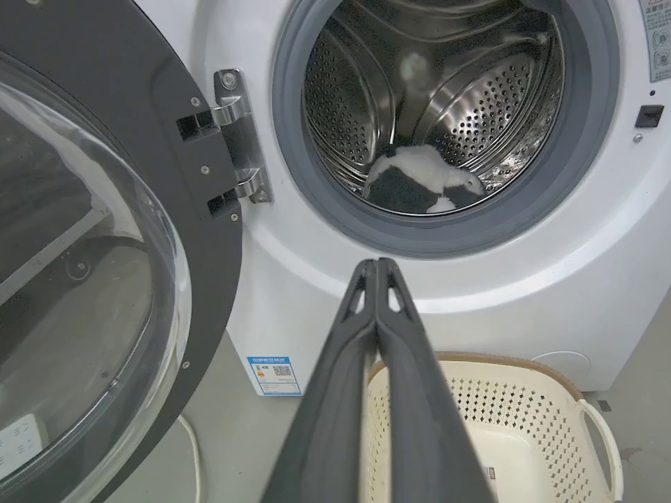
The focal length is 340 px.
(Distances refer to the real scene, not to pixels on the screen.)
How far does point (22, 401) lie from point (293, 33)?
379 mm

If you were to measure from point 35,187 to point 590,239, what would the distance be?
0.516 metres

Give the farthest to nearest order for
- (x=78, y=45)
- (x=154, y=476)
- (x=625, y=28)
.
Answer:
(x=154, y=476)
(x=625, y=28)
(x=78, y=45)

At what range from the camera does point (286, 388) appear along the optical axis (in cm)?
60.9

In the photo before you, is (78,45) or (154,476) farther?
(154,476)

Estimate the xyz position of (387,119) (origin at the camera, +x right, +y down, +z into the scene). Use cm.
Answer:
(10.2, -26.4, 66.7)

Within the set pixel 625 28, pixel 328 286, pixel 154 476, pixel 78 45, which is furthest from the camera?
pixel 154 476

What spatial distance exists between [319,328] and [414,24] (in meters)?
0.546

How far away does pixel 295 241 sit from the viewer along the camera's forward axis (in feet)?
1.450

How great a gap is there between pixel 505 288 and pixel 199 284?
1.206 feet

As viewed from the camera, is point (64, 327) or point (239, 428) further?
point (239, 428)

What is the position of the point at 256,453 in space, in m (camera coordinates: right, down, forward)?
(-0.131, 0.334, 0.585)

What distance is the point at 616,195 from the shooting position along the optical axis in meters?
0.343

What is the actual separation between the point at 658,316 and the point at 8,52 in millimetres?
1019

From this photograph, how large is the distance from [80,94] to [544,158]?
441mm

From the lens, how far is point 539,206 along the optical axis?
0.365m

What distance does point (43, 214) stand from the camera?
24.2cm

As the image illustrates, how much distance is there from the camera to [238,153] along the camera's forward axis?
0.374m

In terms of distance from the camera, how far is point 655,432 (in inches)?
19.00

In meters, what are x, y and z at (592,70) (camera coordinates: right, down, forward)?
(0.235, -0.168, 0.279)

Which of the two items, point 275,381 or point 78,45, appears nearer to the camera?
point 78,45

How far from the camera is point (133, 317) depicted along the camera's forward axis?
0.319 m

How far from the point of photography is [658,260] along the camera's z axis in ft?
1.186
